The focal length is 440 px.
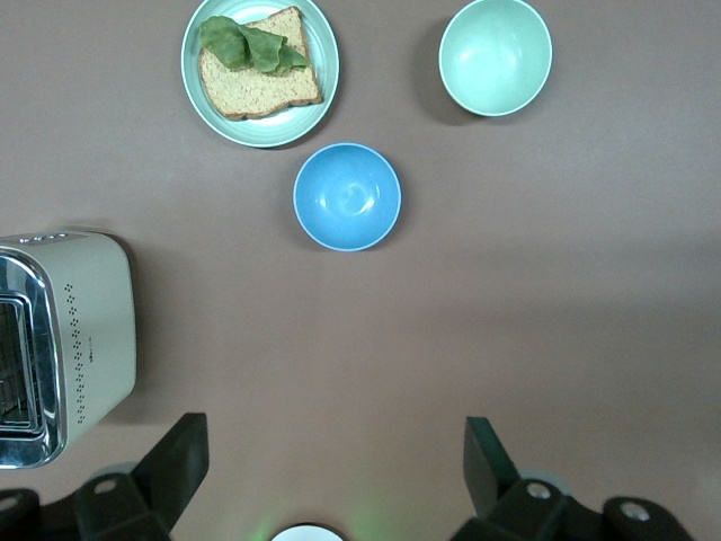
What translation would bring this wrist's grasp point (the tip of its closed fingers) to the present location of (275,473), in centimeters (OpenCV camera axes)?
(-12.9, 24.9, 51.7)

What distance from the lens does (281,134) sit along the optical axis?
576 mm

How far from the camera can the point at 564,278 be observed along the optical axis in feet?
2.038

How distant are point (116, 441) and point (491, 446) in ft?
2.351

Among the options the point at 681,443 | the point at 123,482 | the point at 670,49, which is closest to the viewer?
the point at 123,482

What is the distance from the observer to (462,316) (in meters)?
0.632

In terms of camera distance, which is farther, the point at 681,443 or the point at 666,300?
the point at 681,443

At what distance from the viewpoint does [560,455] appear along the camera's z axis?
26.54 inches

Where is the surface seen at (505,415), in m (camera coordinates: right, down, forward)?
(0.215, 0.213, 0.661)

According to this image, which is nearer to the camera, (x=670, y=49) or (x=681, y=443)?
(x=670, y=49)

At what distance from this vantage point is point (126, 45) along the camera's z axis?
0.561 meters

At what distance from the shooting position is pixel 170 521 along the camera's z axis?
121 mm

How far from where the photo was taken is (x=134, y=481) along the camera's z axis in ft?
0.365

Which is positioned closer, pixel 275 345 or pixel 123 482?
pixel 123 482

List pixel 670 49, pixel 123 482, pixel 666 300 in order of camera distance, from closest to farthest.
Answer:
pixel 123 482, pixel 670 49, pixel 666 300

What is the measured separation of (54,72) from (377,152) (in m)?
0.436

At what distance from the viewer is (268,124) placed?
1.894 ft

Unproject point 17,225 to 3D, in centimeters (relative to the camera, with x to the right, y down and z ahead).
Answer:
(-48.4, -6.9, 60.4)

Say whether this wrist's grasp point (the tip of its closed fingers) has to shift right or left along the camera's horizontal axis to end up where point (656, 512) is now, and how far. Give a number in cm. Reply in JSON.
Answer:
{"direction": "right", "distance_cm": 7.4}

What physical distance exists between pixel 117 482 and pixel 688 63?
0.746 meters

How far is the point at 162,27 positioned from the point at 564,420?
0.791 m

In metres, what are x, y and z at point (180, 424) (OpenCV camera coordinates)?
(-0.059, 0.048, 0.139)

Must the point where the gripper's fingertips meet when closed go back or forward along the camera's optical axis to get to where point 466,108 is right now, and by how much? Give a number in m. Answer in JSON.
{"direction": "forward", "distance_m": 0.364}

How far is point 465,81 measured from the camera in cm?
56.1

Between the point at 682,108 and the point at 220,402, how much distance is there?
2.522 ft

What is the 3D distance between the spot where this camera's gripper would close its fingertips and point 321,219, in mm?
445

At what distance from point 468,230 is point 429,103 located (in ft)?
0.586
